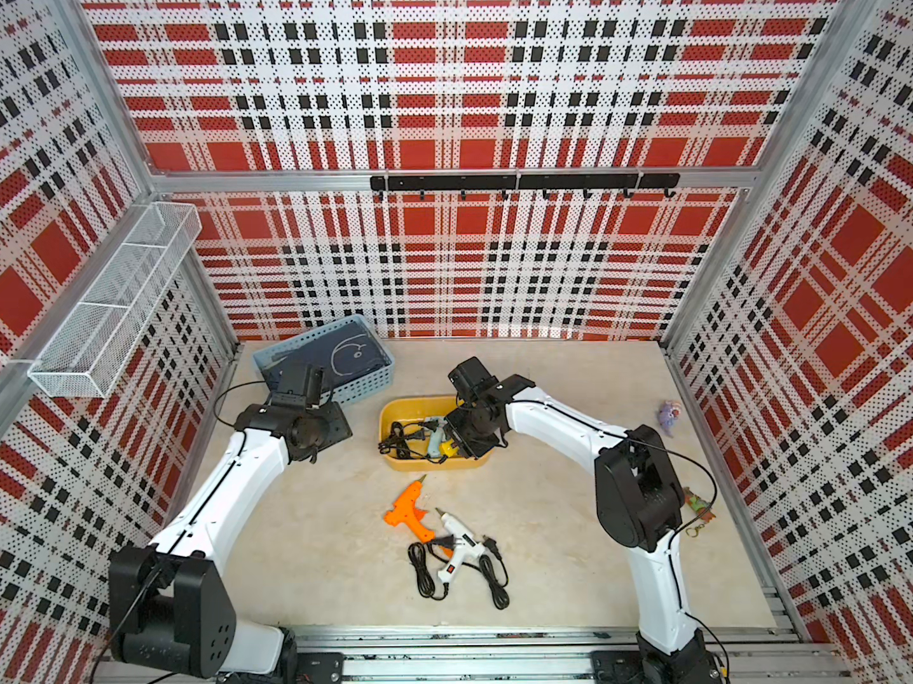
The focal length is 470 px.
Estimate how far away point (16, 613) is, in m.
0.633
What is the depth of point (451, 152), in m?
0.890
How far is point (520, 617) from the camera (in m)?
0.813
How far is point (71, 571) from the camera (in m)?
0.729
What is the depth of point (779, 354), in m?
0.897
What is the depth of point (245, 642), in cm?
55.6
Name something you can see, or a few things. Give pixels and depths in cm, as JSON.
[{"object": "white glue gun", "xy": [466, 545], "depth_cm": 87.0}, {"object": "orange glue gun", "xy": [404, 510], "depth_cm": 92.6}, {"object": "black hook rail", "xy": [627, 181], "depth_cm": 89.7}]
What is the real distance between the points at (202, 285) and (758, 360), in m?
1.231
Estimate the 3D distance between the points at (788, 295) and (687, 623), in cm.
63.6
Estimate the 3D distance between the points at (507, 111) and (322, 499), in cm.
81.8
